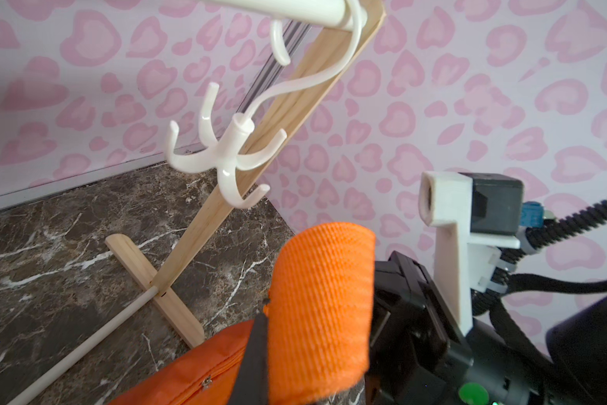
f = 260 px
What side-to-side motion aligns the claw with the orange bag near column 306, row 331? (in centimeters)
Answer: right by 0.9cm
